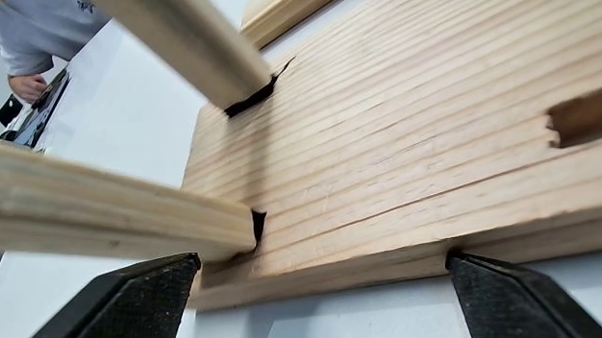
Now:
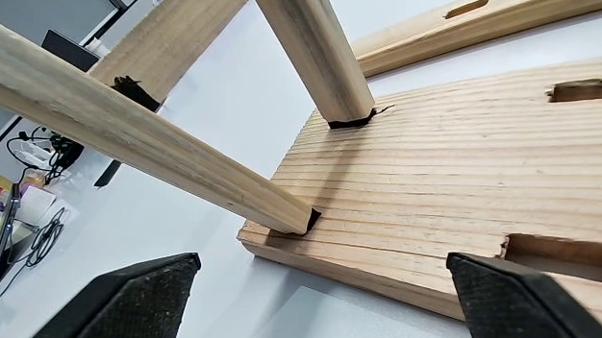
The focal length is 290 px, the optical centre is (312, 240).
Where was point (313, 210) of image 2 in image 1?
[254, 212]
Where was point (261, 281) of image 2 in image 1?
[216, 337]
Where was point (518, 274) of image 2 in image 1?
on the gripper
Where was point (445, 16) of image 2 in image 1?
out of view
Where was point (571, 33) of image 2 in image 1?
out of view
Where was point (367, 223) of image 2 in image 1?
[338, 194]
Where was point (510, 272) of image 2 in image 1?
on the gripper
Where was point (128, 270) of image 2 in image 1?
on the gripper
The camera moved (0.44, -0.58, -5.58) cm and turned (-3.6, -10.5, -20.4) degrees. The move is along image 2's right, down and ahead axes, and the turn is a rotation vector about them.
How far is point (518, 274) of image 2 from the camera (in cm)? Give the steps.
Match in image 1: it moves with the camera, so can't triangulate
Depth by eye ≈ 6.7 cm
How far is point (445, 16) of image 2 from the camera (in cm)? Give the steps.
Match in image 1: out of view, so can't triangulate
Depth by eye ≈ 22.3 cm
